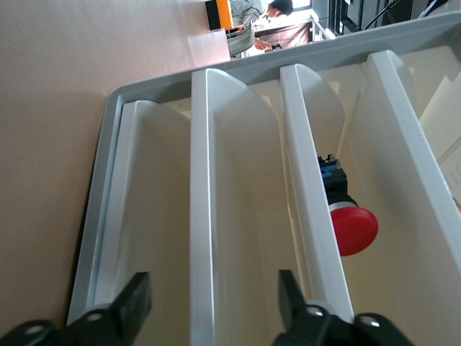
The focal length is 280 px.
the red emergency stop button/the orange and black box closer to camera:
The red emergency stop button.
